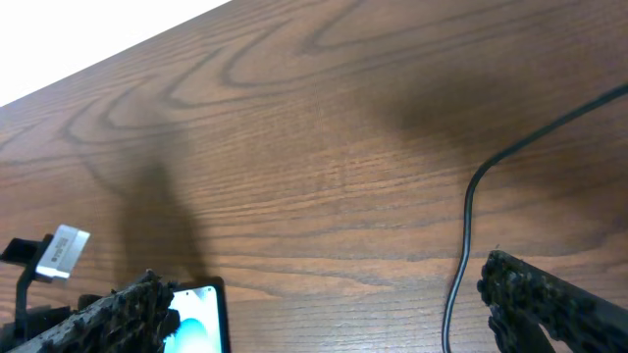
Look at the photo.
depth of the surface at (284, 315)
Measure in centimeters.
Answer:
28.1 centimeters
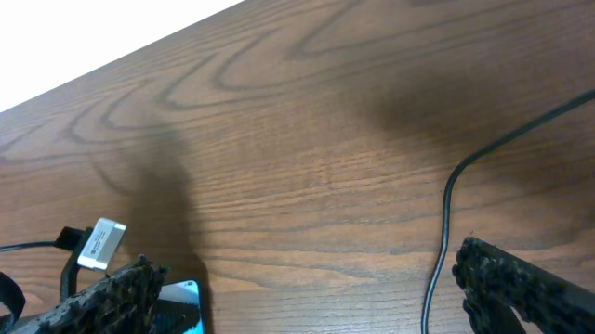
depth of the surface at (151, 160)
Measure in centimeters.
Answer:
38.8 centimeters
